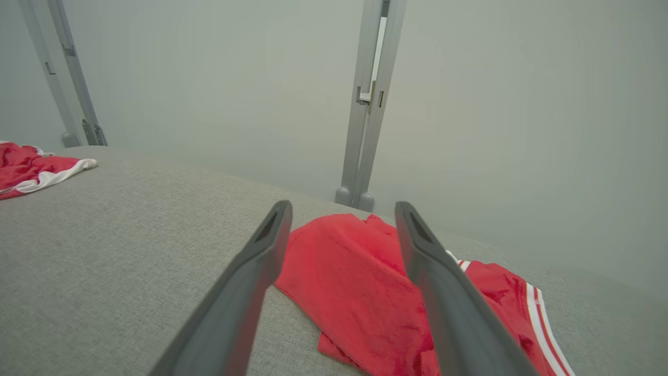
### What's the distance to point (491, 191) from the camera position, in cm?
Around 58.1 cm.

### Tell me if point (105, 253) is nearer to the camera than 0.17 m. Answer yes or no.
No

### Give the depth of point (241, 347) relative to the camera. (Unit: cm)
I'd say 6.2 cm.

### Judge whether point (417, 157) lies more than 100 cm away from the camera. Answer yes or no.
No

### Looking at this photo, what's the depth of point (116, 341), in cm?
Roughly 19.0 cm from the viewpoint.

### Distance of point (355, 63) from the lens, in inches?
About 21.9 in from the camera.

